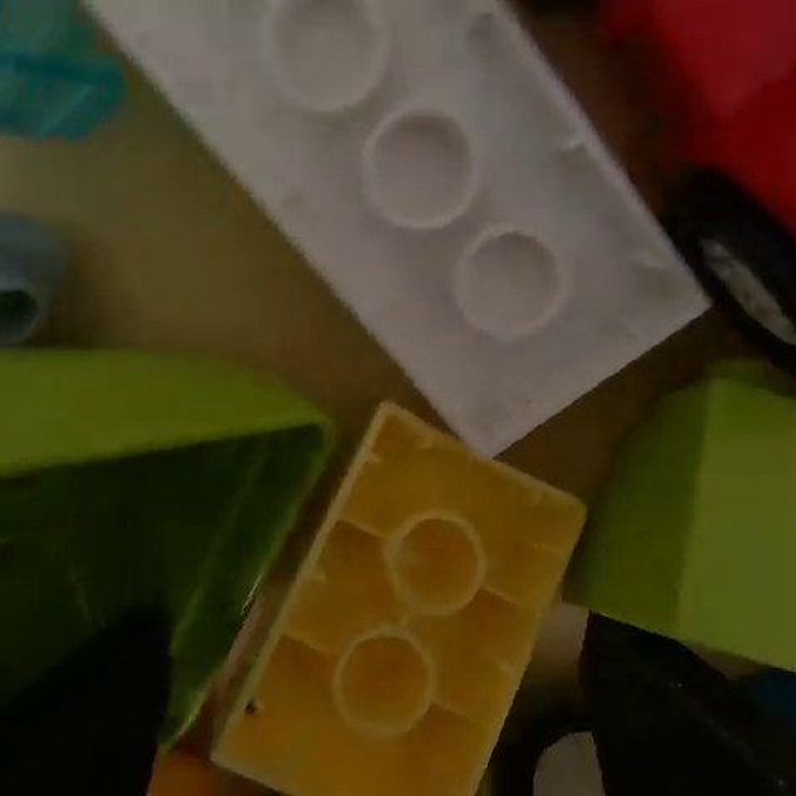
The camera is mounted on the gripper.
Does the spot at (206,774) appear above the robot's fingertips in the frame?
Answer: No
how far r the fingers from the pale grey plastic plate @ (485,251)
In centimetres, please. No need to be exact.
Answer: 6 cm
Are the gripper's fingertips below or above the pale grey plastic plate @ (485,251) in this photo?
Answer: Below
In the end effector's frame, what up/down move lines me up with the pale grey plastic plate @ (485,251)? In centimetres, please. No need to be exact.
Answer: Up 6 cm
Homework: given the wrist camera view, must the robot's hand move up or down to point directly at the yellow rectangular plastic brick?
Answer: Up
